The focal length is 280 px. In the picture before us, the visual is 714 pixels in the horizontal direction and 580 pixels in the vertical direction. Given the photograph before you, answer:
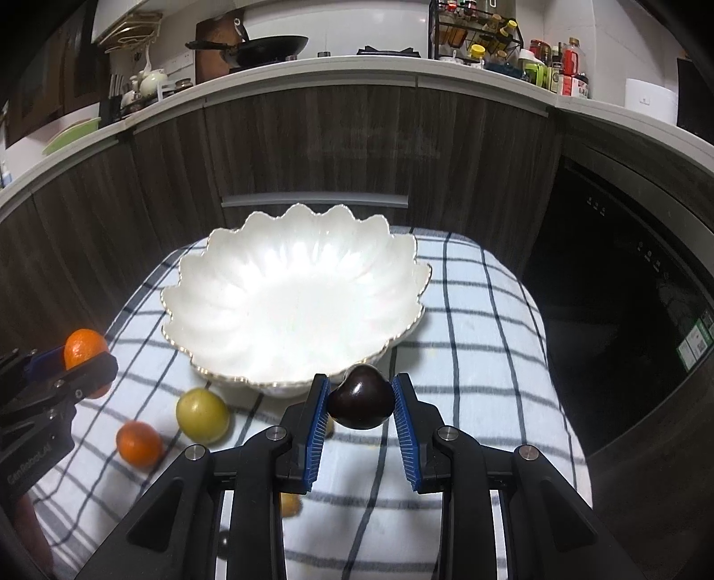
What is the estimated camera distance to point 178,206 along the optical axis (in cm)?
77.5

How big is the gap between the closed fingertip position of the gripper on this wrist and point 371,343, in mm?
131

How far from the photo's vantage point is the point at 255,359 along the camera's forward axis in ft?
0.84

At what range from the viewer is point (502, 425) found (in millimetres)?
201

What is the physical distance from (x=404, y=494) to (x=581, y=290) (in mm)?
654

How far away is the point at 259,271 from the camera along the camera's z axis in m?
0.36

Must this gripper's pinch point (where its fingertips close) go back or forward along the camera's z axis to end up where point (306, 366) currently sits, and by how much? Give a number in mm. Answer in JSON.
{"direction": "forward", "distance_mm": 123}

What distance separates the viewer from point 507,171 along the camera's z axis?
59.9 centimetres

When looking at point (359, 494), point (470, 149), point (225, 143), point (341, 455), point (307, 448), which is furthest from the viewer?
point (225, 143)

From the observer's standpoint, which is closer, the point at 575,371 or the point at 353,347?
the point at 353,347

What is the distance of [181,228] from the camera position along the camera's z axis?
0.84 meters

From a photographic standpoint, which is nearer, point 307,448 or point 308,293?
point 307,448

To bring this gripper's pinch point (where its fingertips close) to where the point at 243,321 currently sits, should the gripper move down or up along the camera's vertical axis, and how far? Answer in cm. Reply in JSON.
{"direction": "up", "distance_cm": 2.2}

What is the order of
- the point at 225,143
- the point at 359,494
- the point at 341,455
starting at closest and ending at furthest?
the point at 359,494 < the point at 341,455 < the point at 225,143

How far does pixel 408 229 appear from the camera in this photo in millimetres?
440

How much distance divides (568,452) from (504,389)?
0.10 metres

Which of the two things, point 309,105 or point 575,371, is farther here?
point 309,105

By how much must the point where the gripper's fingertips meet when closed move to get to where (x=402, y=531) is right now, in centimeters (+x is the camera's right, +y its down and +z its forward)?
(2.9, 12.3, 1.8)

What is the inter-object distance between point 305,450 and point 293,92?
757mm

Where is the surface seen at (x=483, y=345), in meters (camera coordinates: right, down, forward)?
(0.132, 0.039, 0.273)

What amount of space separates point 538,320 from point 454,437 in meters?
0.31

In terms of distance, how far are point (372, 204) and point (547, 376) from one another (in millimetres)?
633

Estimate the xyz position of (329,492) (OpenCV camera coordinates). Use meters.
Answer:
(-0.023, 0.138, 0.173)

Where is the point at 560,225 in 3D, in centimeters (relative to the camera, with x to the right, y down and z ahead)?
(51.6, -21.4, 54.6)

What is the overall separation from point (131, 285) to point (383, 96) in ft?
3.43

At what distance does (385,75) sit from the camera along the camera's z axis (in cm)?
47.6

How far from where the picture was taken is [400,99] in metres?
0.52
